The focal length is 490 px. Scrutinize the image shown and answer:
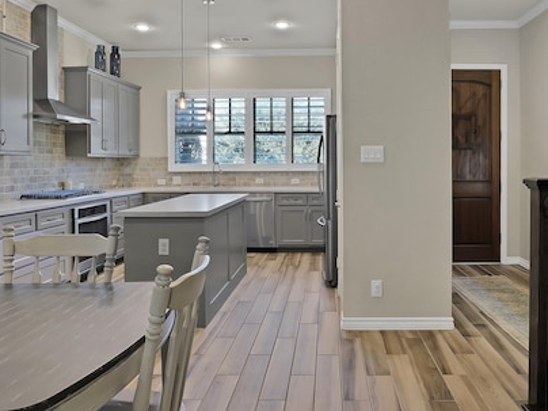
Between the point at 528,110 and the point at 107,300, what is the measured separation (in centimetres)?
498

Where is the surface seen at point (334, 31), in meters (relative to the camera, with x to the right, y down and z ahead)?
(0.77, -2.21, 6.02)

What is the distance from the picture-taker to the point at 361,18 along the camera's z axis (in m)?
3.37

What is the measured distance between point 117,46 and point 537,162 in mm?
5520

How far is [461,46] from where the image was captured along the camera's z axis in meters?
5.36

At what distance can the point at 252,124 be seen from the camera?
23.2 feet

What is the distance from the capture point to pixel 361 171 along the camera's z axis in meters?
3.47

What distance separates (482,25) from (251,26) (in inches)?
107

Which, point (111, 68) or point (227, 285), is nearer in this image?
point (227, 285)

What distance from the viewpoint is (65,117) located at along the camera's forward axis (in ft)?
16.5

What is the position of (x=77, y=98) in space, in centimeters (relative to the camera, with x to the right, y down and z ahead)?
(-225, -125, 575)

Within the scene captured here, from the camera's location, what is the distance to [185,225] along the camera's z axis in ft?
11.9

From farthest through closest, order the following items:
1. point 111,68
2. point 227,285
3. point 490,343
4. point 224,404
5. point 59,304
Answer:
point 111,68 > point 227,285 > point 490,343 > point 224,404 > point 59,304

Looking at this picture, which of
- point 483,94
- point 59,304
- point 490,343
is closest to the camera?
point 59,304

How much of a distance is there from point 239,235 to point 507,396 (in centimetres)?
310

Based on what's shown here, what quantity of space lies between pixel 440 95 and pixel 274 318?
6.86 ft

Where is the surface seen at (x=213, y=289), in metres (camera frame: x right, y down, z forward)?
(-0.47, 0.66, 3.95)

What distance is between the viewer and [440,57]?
334 centimetres

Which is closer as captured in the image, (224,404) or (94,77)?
(224,404)

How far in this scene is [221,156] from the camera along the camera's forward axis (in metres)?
7.17

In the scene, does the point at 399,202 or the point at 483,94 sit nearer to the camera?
the point at 399,202

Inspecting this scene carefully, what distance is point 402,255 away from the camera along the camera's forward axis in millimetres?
3501

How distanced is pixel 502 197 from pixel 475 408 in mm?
3709
